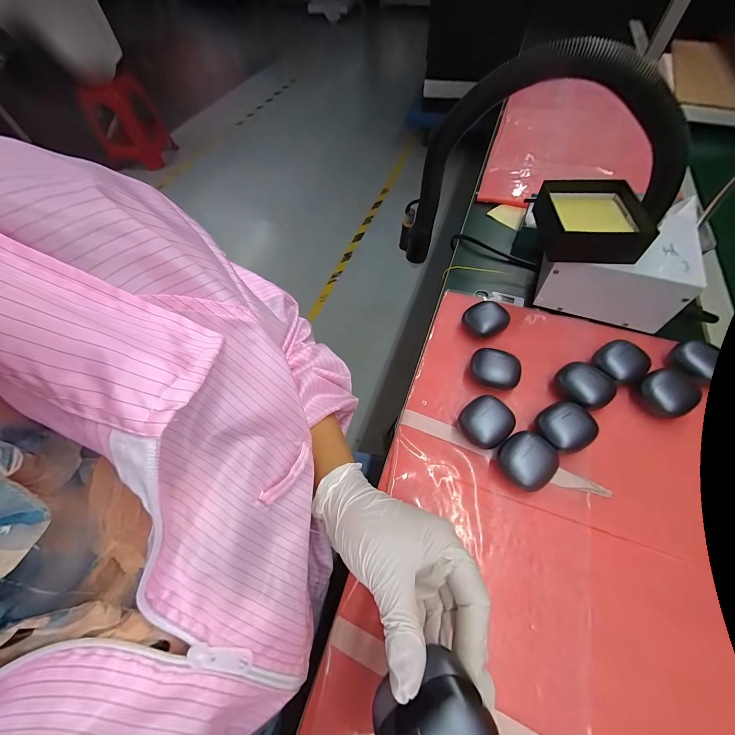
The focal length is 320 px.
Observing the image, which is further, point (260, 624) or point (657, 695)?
point (657, 695)

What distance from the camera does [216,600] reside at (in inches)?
7.23

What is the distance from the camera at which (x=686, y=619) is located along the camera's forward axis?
26.1cm

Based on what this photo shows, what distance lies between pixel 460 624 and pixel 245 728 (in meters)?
0.140

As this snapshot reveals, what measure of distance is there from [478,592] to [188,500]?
0.180 m

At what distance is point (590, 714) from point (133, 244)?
41.9cm

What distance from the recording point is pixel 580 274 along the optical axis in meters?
0.383

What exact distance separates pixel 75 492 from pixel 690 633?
44.0 cm

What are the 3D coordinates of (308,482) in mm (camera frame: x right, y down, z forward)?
(-42, 82, 225)

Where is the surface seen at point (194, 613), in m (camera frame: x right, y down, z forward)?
(-0.097, 0.139, 0.177)

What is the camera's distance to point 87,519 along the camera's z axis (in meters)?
0.146

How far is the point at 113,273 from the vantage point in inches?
5.41

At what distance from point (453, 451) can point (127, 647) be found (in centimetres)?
28.7

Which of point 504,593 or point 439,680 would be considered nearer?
point 439,680

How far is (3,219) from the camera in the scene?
116 mm

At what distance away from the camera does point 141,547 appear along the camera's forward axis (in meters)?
0.170

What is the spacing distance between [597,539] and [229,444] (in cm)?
33.3

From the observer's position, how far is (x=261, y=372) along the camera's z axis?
0.189m

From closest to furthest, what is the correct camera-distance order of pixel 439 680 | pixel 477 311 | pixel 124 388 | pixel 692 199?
pixel 124 388 < pixel 439 680 < pixel 477 311 < pixel 692 199

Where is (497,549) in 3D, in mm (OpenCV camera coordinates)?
(120, 168, 292)

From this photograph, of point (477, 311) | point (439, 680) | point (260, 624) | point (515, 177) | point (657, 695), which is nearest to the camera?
point (439, 680)

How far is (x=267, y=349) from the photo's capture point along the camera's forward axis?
0.616 ft

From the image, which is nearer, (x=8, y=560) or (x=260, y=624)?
(x=8, y=560)
